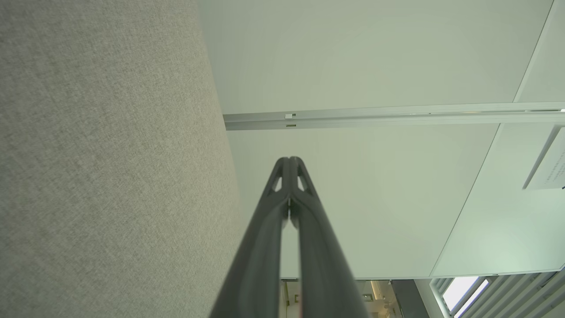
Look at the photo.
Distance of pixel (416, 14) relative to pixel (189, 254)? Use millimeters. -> Just about 712mm.
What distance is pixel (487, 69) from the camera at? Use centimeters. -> 56.9cm, roughly.
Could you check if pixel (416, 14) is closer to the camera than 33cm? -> no
